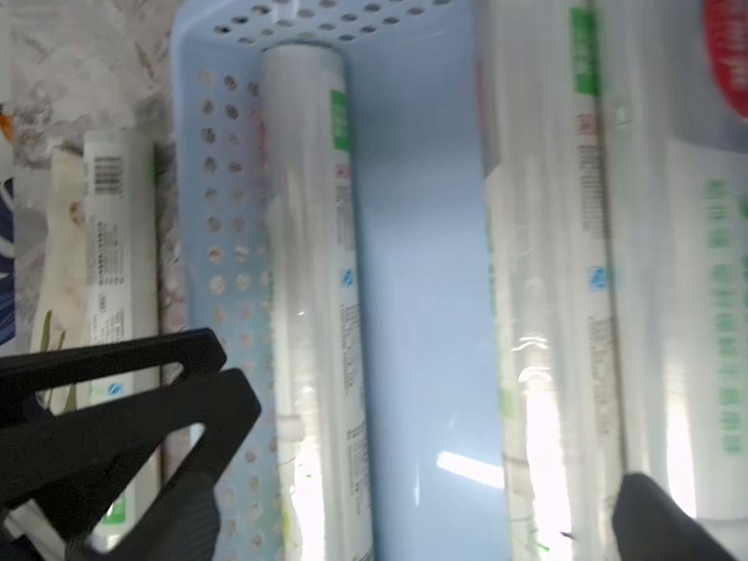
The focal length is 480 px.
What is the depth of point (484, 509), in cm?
23.7
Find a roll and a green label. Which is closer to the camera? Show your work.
Roll: at (535, 27), depth ≈ 17.7 cm
Green label: at (339, 96), depth ≈ 26.0 cm
Comparison: 17.7 < 26.0
Closer: roll
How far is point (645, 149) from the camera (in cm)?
16.0
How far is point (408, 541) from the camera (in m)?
0.26
